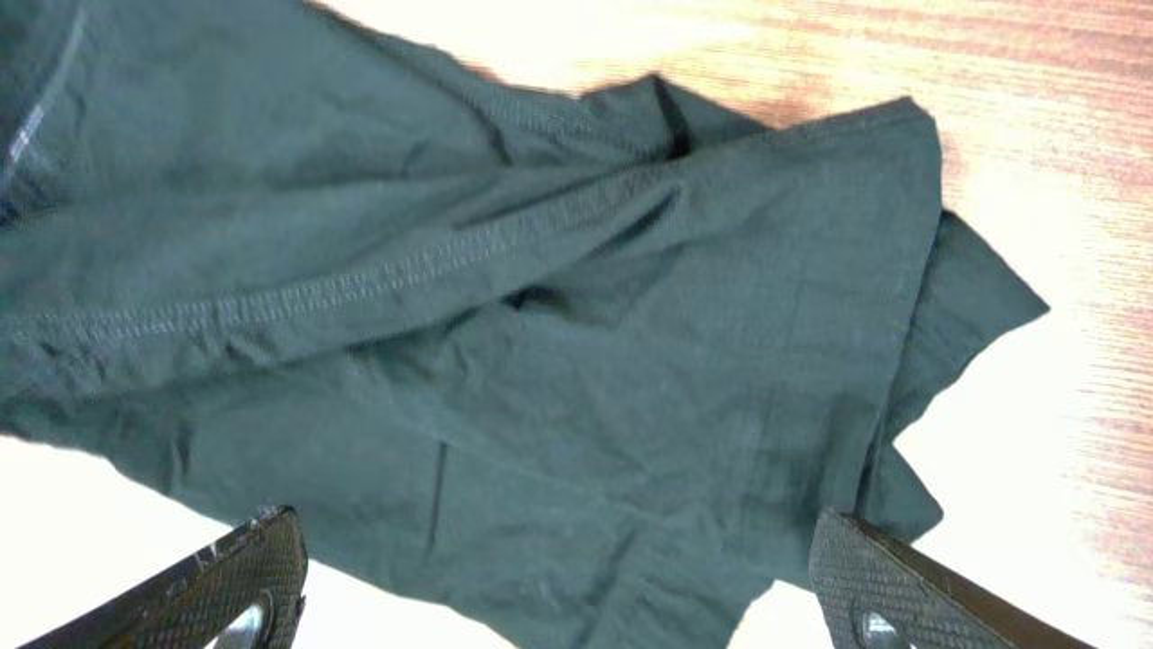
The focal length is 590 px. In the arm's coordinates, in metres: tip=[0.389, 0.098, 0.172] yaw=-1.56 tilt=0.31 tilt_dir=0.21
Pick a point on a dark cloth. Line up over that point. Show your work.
Dark cloth: pixel (546, 330)
Spot straight below the gripper: (595, 359)
Gap right in the image ~ -0.021 m
Gap up in the image ~ 0.011 m
Image right, in the arm's axes = (cos(yaw), sin(yaw)) = (cos(-1.56), sin(-1.56)) = (0.011, -1.000)
Image up, in the arm's axes = (-sin(yaw), cos(yaw)) = (1.000, 0.011)
Move = gap right * image right + gap up * image up = -0.021 * (0.011, -1.000) + 0.011 * (1.000, 0.011) = (0.011, 0.021) m
Target = tip + move = (0.389, 0.098) + (0.011, 0.021) = (0.400, 0.119) m
Length of the move = sqrt(0.011**2 + 0.021**2) = 0.024 m
Lined up already (within 0.02 m)? 0.024 >= 0.02, so no
